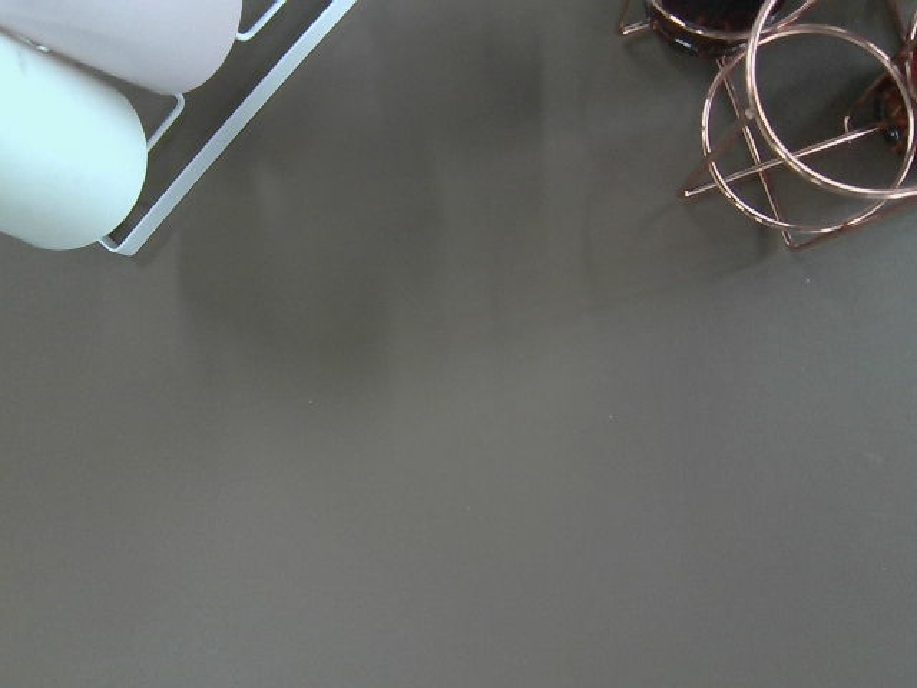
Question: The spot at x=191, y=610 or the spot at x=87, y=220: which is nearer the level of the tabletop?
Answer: spot at x=191, y=610

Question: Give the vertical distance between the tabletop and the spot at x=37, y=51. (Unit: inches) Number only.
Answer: 5.1

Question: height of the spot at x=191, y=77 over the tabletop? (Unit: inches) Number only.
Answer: 3.6

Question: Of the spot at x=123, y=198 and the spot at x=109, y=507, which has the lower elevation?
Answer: spot at x=109, y=507

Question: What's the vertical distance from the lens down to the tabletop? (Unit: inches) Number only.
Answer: 13.7

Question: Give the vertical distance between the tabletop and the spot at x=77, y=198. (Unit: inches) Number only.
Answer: 4.4

